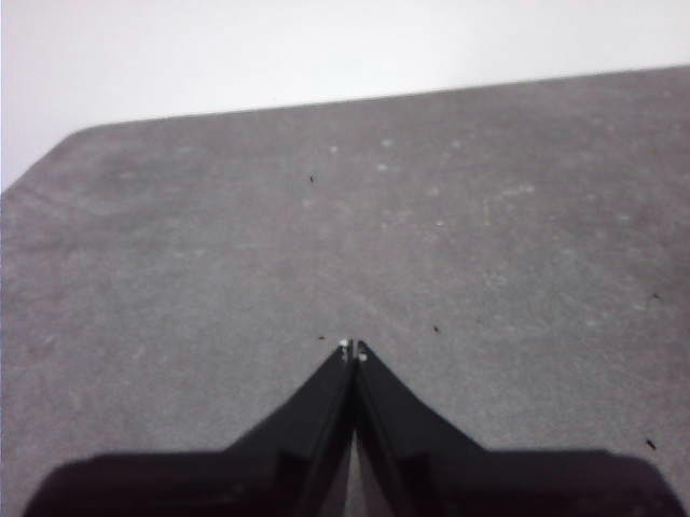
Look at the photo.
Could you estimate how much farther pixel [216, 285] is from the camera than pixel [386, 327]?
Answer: ~54 mm.
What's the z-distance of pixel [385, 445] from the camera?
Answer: ~82 mm.
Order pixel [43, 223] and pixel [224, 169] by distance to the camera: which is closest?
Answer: Pixel [43, 223].
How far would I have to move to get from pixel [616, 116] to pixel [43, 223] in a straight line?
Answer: ~653 mm.
